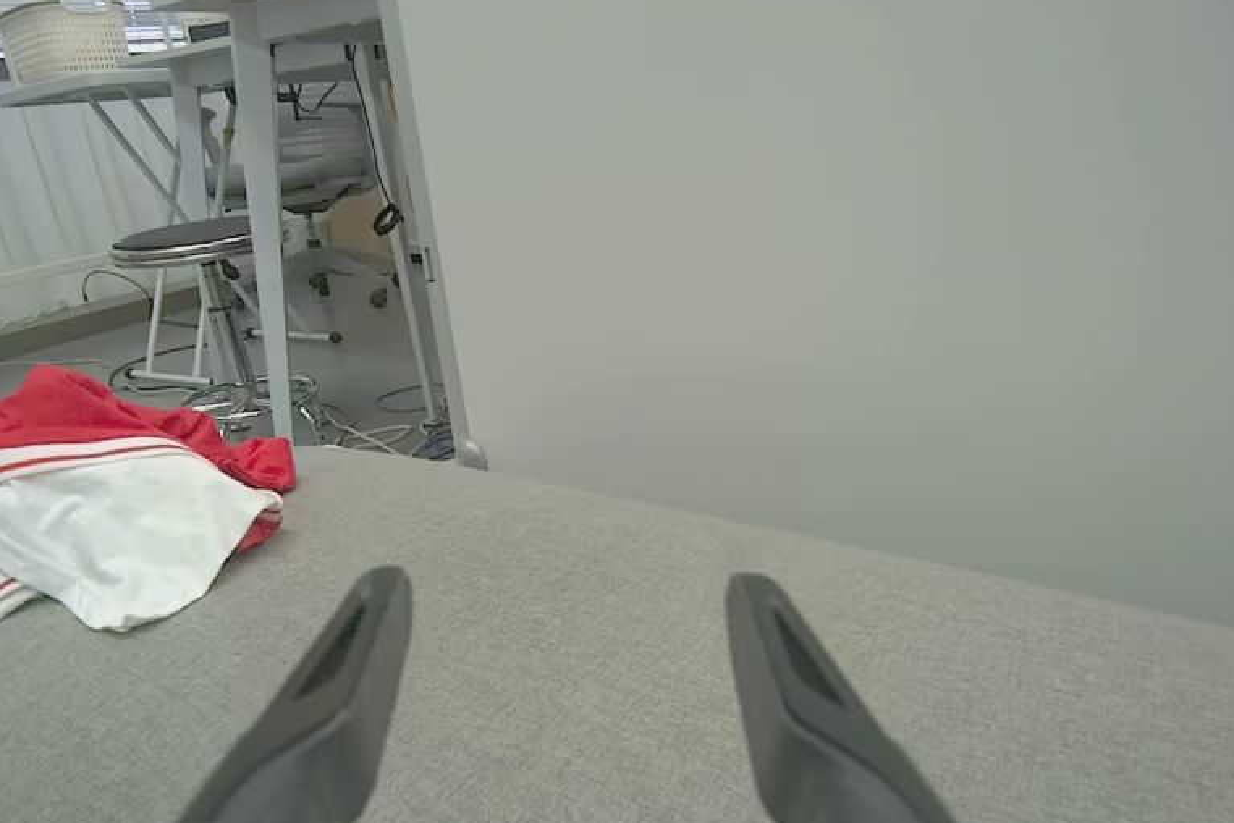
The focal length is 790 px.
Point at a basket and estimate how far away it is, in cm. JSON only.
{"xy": [67, 41], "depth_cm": 173.7}
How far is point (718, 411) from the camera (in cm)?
67.2
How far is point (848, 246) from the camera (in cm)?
54.5
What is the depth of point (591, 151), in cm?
64.2
